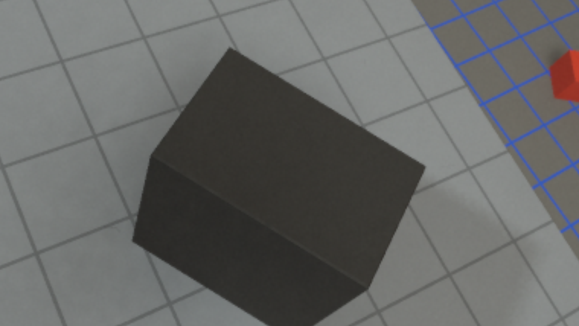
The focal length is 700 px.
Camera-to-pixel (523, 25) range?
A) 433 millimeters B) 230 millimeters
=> A
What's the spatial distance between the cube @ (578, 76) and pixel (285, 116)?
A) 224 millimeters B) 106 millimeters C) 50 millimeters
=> A
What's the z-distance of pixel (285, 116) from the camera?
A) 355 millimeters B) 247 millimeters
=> B
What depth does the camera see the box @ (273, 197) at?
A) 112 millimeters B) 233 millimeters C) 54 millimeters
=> B
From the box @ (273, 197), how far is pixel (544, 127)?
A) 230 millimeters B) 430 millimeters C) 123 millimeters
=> A
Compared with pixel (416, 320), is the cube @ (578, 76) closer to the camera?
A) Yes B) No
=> B
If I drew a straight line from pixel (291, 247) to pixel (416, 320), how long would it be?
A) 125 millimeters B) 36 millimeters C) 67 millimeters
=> A
